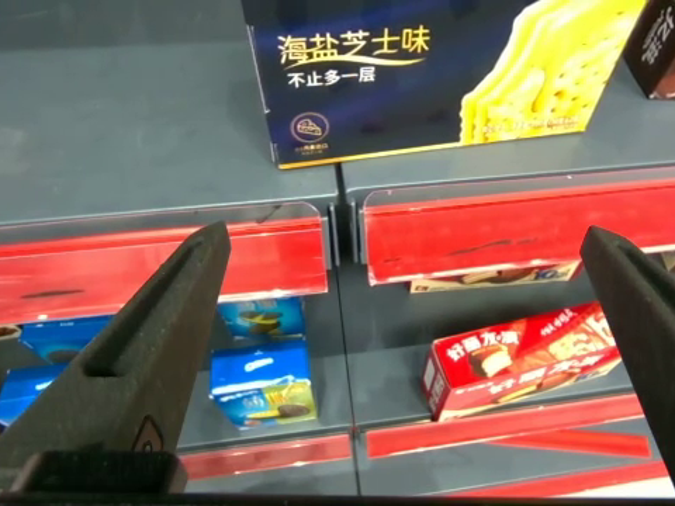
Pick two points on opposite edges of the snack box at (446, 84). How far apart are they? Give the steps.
True size ≈ 16.2 cm
Endpoints: (260, 84), (605, 84)
Size in pixels = 605 - 260 = 345 px
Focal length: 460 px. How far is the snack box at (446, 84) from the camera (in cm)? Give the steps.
Depth = focal length × true size / size in pixels = 460 × 16.2 / 345 = 21.6 cm
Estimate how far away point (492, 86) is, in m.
0.212
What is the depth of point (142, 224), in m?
0.216
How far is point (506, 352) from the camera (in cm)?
49.3
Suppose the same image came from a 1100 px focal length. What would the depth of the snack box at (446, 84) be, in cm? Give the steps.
Depth = focal length × true size / size in pixels = 1100 × 16.2 / 345 = 51.7 cm
